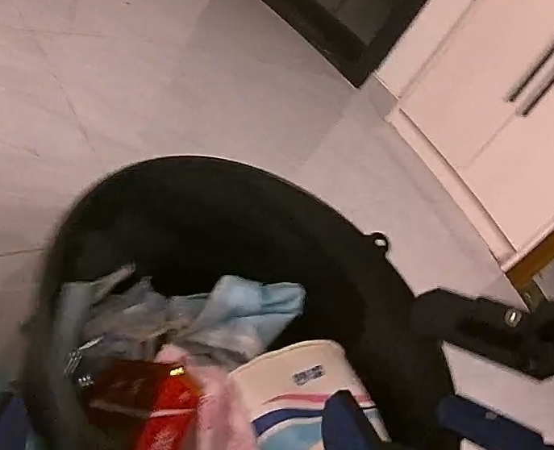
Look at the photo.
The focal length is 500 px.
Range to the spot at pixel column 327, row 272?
29.9 cm

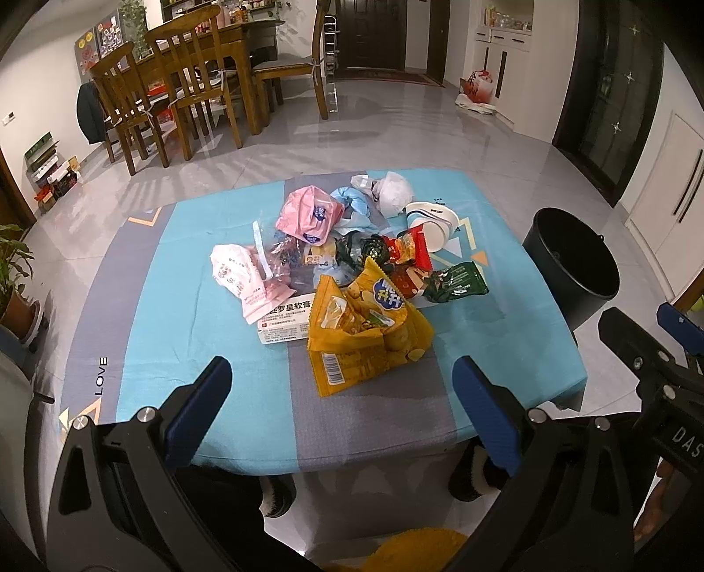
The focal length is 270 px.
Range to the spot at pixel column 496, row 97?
172.7 cm

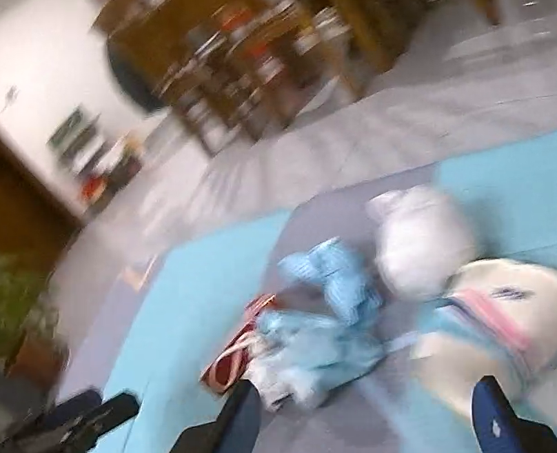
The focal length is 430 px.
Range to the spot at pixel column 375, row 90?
145.0 cm

